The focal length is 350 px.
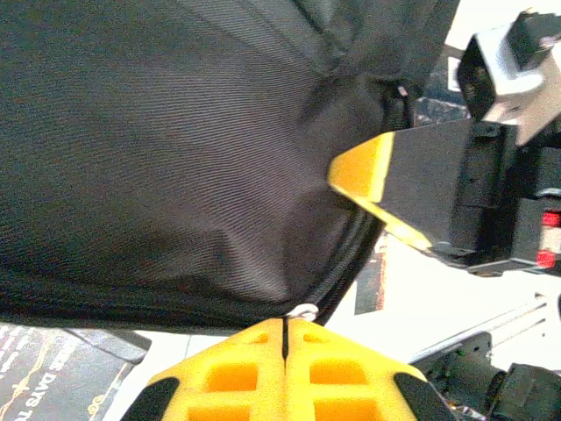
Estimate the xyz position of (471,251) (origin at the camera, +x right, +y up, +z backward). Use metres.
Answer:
(0.082, -0.018, -0.148)

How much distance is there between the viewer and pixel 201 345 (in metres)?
0.27

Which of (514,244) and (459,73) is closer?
(514,244)

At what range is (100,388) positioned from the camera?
0.786ft

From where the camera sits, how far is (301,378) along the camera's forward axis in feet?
0.21

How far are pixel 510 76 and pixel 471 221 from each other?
8.0 cm

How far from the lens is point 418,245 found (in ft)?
0.58

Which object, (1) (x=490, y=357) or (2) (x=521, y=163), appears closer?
(2) (x=521, y=163)

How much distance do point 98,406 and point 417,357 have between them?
36.5cm

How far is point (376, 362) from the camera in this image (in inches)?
2.66

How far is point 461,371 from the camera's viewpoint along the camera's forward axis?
444mm

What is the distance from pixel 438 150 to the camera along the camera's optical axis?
0.15 meters

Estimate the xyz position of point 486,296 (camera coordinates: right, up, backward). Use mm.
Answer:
(311, -133, -519)

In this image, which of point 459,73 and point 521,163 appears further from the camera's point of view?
point 459,73

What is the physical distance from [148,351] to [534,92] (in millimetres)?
291

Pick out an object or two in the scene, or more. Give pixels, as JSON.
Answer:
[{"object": "small silver ring", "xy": [303, 311]}]

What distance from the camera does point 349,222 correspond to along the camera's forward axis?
0.19m

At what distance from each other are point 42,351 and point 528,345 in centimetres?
73.1
